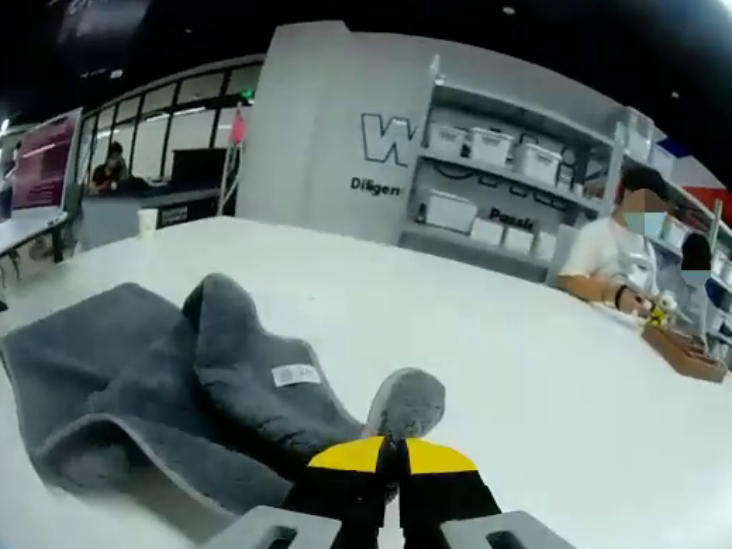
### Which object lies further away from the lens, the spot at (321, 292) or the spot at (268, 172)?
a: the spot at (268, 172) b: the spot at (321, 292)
a: the spot at (268, 172)

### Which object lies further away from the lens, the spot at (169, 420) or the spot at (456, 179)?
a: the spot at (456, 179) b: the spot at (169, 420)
a: the spot at (456, 179)

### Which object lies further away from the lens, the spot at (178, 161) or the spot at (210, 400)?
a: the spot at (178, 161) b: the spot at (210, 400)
a: the spot at (178, 161)

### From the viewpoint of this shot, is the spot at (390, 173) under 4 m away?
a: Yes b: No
a: Yes

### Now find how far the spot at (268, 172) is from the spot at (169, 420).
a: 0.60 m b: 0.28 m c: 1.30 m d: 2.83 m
d: 2.83 m

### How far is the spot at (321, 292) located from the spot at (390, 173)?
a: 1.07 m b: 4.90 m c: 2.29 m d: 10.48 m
c: 2.29 m

